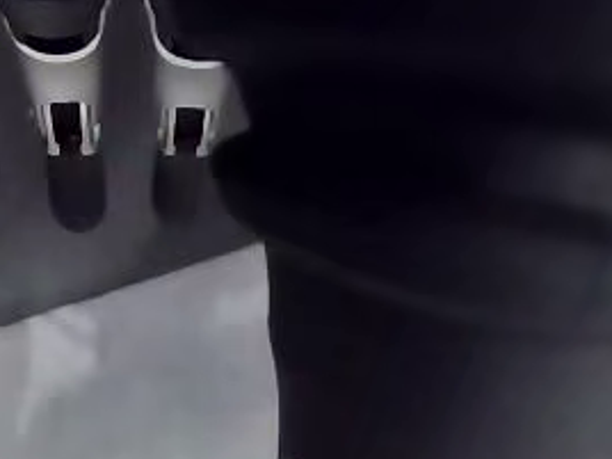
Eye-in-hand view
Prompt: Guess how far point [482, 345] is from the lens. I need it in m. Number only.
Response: 0.073

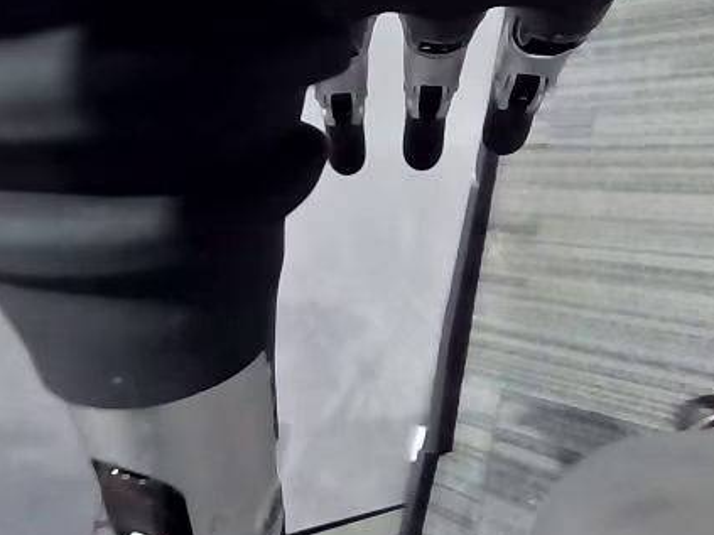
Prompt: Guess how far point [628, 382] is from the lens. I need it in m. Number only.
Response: 0.597

